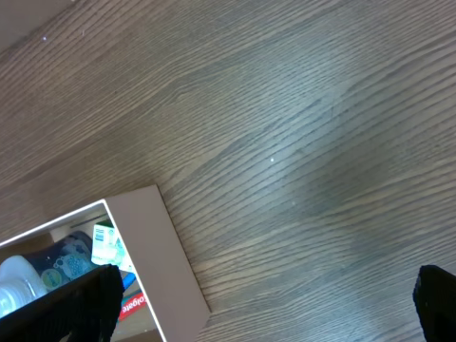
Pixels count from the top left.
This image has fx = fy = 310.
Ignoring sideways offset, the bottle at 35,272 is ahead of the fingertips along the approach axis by 18.4 centimeters.
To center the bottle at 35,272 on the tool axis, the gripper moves 25.2 centimeters left and 17.0 centimeters down.
